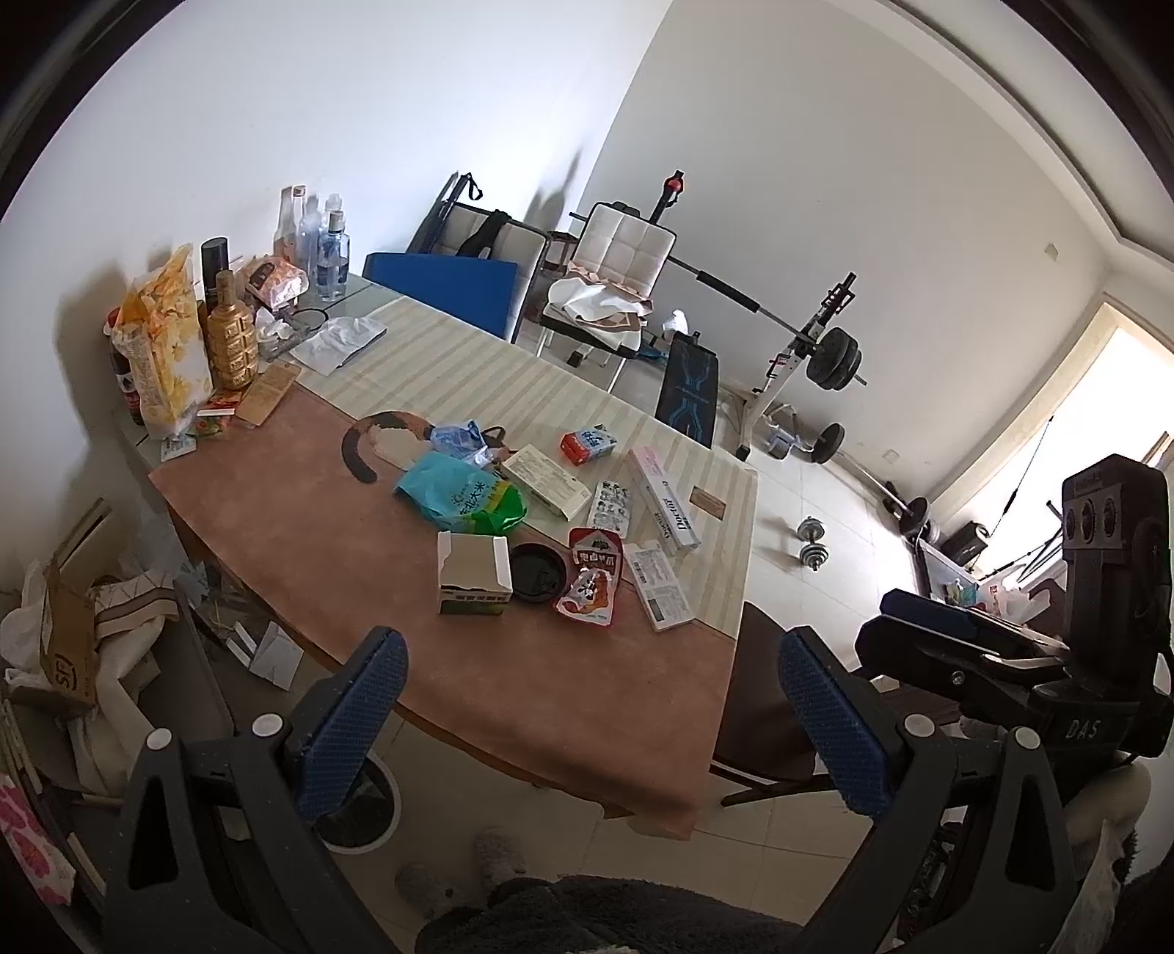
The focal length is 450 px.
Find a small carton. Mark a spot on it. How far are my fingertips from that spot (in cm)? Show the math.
Where the fingertips would meet: at (590, 615), depth ≈ 13.1 cm
Small carton: at (475, 581), depth ≈ 47.1 cm
Ahead = object depth - fingertip depth = 47.1 - 13.1 = 34.0 cm
Right of the fingertips ≈ -12.5 cm
Down from the fingertips ≈ 5.5 cm
Distance = √(ahead² + right² + down²) = √(34.0² + (-12.5)² + 5.5²) = 36.6 cm
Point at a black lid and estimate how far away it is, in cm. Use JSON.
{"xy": [536, 568], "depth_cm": 60.1}
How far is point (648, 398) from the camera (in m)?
2.308
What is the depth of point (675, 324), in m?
2.393
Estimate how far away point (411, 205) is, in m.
1.024
